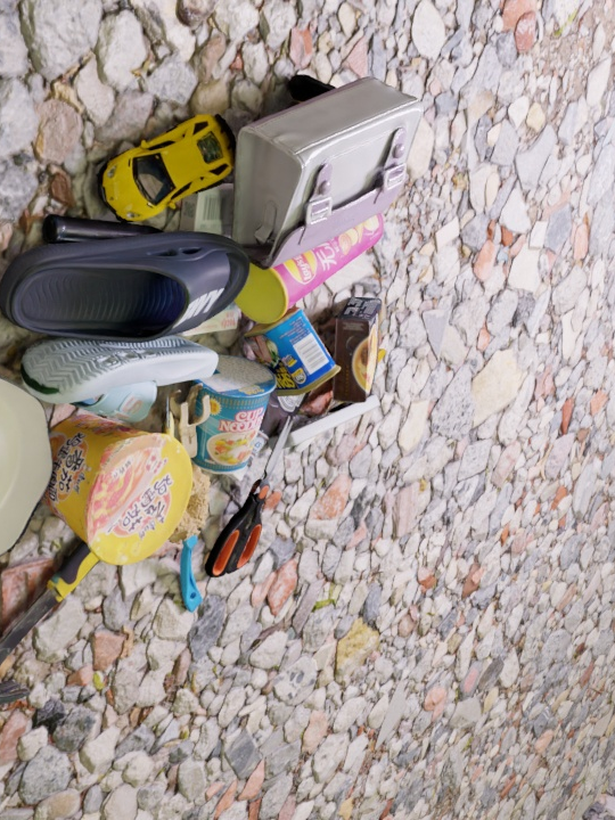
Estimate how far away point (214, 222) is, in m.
1.09
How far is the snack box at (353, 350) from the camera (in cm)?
128.7
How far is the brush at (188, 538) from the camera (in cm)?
120.7
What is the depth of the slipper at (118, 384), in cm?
102.4
